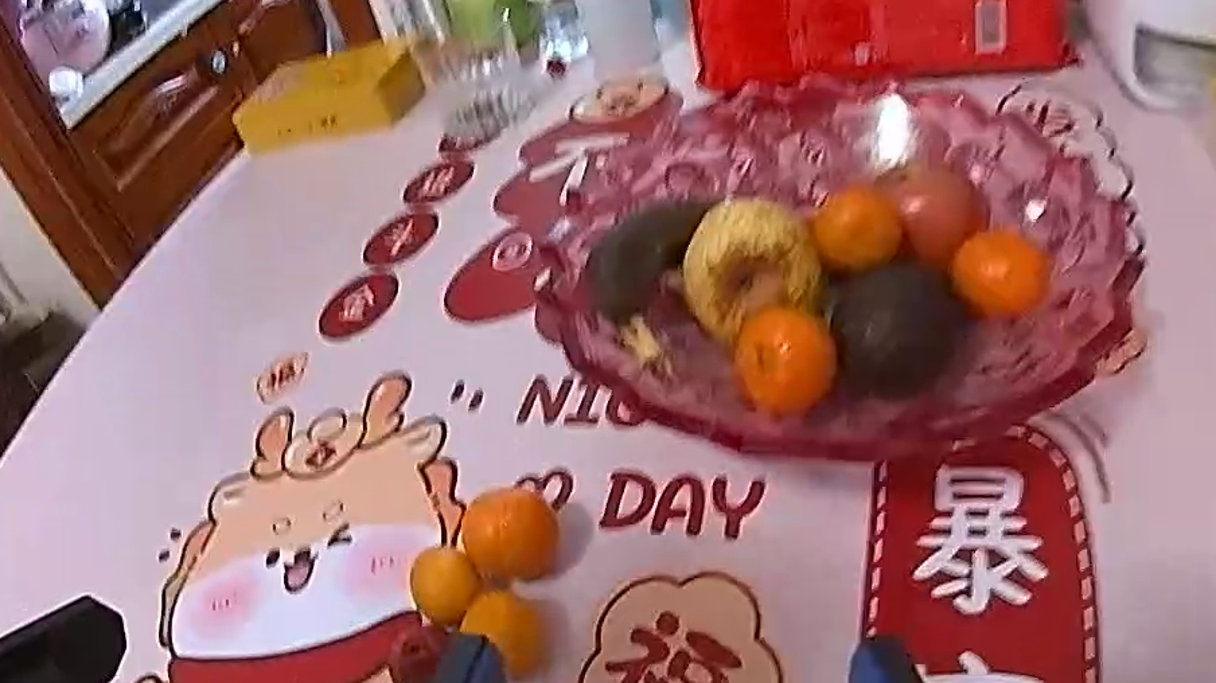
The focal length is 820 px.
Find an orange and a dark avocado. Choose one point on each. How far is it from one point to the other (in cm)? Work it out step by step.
Orange: at (780, 354), depth ≈ 33.1 cm
Dark avocado: at (900, 323), depth ≈ 33.3 cm
Offset in the image plane ≈ 5.3 cm
Depth offset = 33.3 - 33.1 = 0.2 cm
Total distance = sqrt(offset in the image plane^2 + depth offset^2) = sqrt(5.3^2 + 0.2^2) = 5.3 cm
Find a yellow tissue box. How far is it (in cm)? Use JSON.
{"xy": [362, 86], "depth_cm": 63.8}
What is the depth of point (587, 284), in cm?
36.3
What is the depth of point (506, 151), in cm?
59.0
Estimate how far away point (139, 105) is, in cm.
124.1
